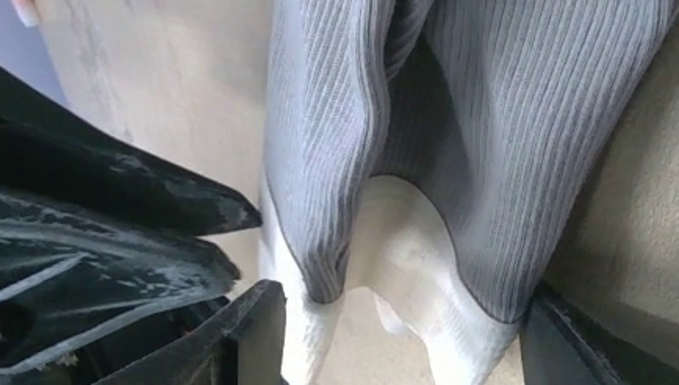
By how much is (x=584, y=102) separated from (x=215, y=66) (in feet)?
0.66

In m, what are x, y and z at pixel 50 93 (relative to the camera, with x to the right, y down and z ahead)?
(-0.283, -0.098, 0.709)

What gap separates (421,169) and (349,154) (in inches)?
0.87

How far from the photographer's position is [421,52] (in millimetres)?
126

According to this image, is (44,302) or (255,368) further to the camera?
(44,302)

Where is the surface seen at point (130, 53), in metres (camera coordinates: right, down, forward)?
(-0.114, -0.076, 0.391)

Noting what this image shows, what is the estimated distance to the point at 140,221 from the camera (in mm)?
186

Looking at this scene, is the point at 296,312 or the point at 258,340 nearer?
the point at 258,340

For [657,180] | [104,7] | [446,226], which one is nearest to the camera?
[657,180]

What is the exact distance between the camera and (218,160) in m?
0.33

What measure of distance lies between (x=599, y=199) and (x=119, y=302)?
12.4cm

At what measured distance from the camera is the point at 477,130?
0.388 feet

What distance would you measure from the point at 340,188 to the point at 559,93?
45mm

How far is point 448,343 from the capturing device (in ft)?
0.48

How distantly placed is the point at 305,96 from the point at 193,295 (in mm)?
72

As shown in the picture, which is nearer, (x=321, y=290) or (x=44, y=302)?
(x=321, y=290)

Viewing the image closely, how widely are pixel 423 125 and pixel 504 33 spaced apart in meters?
0.03

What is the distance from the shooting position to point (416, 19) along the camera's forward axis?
11.2 cm

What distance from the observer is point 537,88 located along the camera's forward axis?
4.11 inches

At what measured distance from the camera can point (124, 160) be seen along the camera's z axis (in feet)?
0.58

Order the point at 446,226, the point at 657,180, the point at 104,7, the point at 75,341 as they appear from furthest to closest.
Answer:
the point at 104,7 > the point at 75,341 > the point at 446,226 > the point at 657,180

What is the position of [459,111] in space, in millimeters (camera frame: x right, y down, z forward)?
(22, -15, 123)

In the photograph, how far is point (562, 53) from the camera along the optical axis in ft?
0.33
